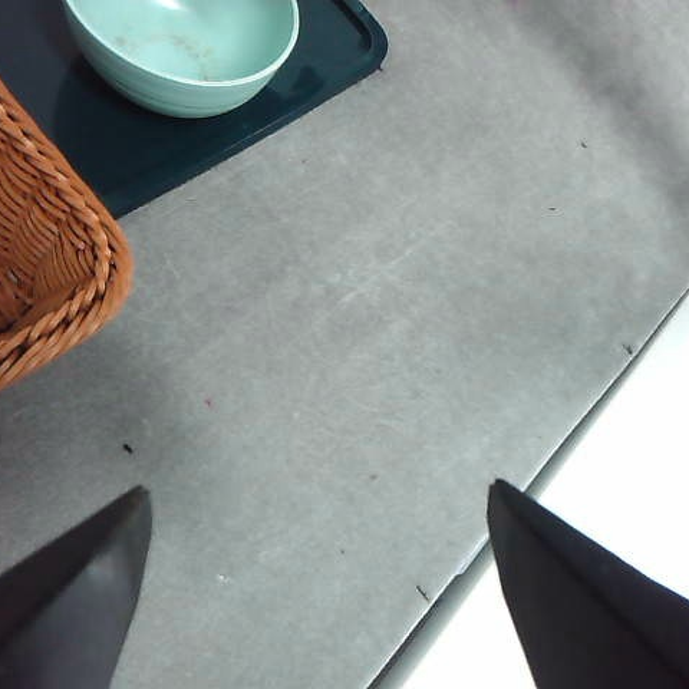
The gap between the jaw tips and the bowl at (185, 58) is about 33 centimeters.
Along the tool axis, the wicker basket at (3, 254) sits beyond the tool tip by 18 centimeters.
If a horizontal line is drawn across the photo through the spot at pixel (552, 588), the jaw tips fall above it.
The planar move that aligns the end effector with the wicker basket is 14 centimeters left and 1 centimeter up.
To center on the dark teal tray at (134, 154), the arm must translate left.
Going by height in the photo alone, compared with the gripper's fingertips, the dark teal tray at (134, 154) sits higher.
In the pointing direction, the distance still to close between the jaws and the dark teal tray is 25 centimeters.
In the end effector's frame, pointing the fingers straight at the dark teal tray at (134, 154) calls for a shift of 10 centimeters left and 4 centimeters up.
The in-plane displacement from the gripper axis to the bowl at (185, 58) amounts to 8 centimeters left and 9 centimeters up.
